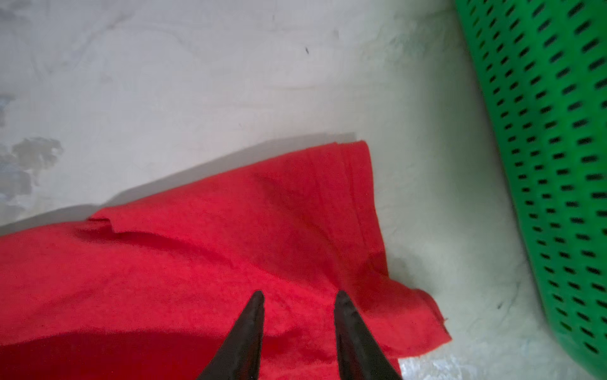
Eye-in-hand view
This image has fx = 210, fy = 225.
Pointing the fingers straight at the green basket seen at column 536, row 42 calls for a shift of 11.1 centimetres to the right and 10.0 centimetres up.
From the lens, the green basket seen at column 536, row 42 is about 9.8 centimetres away.
In the pointing direction, the distance still to close between the jaws and the red cloth seen at column 127, row 289 is 3.6 centimetres.
Relative to my fingers, the red cloth seen at column 127, row 289 is on my left.
